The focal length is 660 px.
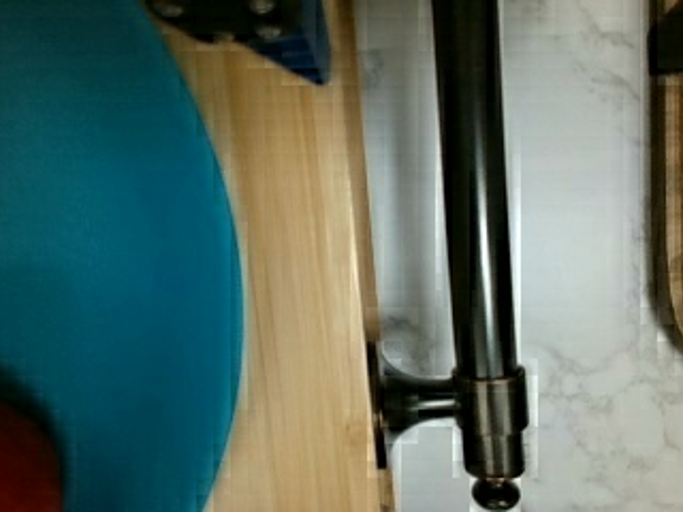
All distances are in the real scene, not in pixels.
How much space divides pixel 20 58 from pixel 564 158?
0.22 meters

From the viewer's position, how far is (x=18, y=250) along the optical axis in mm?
180

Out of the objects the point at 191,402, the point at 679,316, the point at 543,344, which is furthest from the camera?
the point at 543,344

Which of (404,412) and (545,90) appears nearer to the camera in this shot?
(404,412)

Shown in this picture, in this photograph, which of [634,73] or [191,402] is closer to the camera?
[191,402]

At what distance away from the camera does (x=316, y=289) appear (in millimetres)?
182

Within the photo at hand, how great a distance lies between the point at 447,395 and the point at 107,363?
0.367 ft

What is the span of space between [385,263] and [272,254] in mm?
133

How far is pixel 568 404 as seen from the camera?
1.027ft

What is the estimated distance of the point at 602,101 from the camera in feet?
0.96

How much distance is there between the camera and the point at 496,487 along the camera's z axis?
227mm

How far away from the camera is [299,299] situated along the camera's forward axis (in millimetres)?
183

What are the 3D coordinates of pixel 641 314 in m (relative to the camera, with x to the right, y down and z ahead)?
(0.139, 0.027, 0.304)

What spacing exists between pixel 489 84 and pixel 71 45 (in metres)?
0.12

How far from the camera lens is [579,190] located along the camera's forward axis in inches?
11.76

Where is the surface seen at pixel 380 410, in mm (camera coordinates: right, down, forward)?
(13, 50, 215)

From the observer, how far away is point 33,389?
18.6cm

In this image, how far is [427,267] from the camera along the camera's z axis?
30.9 centimetres

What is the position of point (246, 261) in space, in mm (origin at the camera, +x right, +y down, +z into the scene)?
(-26, 1, 182)

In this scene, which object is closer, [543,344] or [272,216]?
[272,216]

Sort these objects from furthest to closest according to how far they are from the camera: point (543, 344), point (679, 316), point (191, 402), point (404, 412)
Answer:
point (543, 344) > point (679, 316) > point (404, 412) > point (191, 402)

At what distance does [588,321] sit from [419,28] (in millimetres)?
155

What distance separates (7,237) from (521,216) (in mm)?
213
